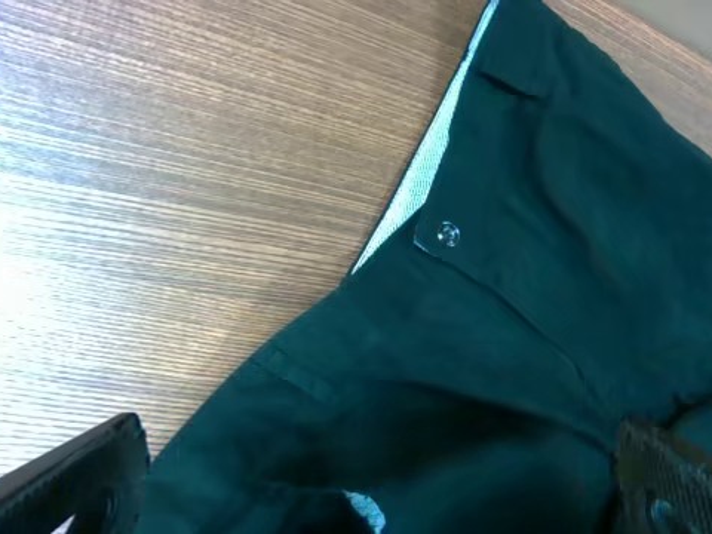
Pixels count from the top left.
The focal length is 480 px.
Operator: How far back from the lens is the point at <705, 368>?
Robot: About 34.4 centimeters
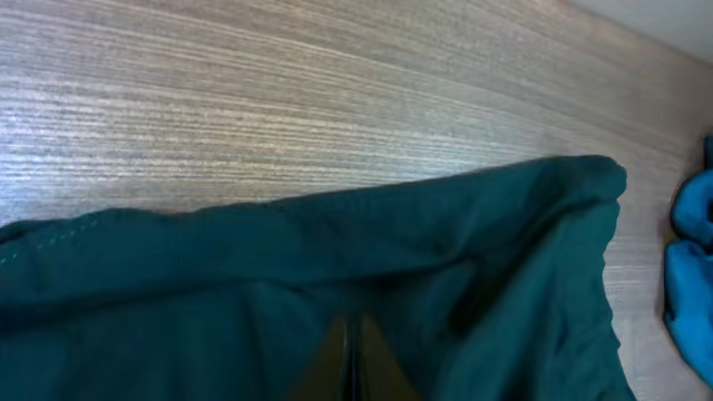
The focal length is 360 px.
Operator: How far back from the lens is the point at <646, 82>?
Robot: About 37.5 centimeters
